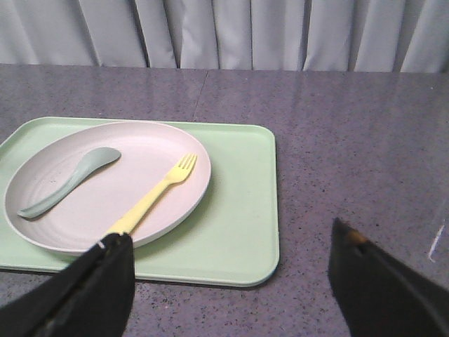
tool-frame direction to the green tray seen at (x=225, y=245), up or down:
down
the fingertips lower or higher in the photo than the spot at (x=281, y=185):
lower
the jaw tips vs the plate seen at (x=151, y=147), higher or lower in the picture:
lower
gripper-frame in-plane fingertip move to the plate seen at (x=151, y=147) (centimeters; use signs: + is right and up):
-10, -8
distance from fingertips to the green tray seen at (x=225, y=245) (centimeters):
24
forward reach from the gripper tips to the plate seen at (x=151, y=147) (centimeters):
35
